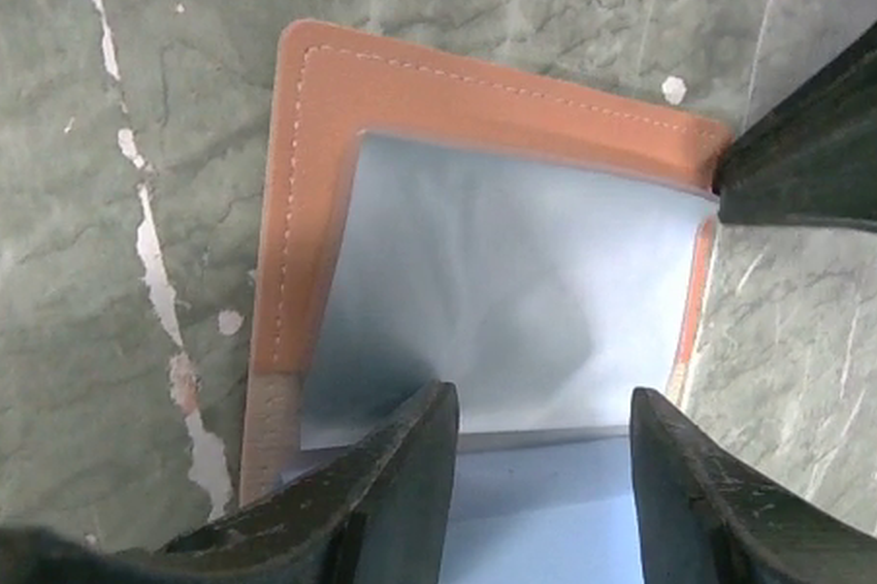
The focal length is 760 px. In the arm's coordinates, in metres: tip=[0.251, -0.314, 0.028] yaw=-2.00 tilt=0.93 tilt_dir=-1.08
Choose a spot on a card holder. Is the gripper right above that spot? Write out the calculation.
Card holder: at (501, 272)
Where the gripper would land: (510, 384)
Gap right in the picture: about -0.003 m
Gap up in the picture: about 0.024 m
Picture right, in the arm's axes = (cos(yaw), sin(yaw)) = (cos(-2.00), sin(-2.00)) = (-0.416, -0.909)
Picture up, in the arm's axes = (-sin(yaw), cos(yaw)) = (0.909, -0.416)
Move = gap right * picture right + gap up * picture up = -0.003 * (-0.416, -0.909) + 0.024 * (0.909, -0.416) = (0.023, -0.007) m
Goal = tip + move = (0.251, -0.314) + (0.023, -0.007) = (0.274, -0.321) m
Length of the move = sqrt(0.023^2 + (-0.007)^2) = 0.024 m
Lined up (within 0.02 m)? 0.024 >= 0.02, so no
